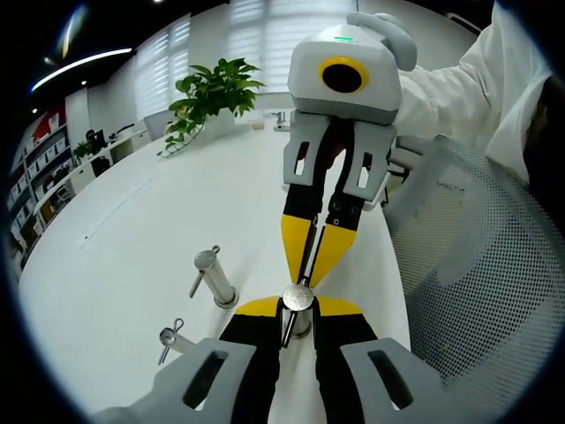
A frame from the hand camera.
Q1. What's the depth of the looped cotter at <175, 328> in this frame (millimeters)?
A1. It's 87 millimeters away.

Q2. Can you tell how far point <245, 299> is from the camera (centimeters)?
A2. Estimated at 17.0 centimeters.

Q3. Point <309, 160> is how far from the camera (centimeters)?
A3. Roughly 12.7 centimeters.

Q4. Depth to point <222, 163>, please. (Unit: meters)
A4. Roughly 0.455 meters from the viewpoint.

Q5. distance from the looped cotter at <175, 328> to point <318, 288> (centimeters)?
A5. Around 14.1 centimeters, point to point.

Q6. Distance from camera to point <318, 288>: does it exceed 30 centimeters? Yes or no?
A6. no

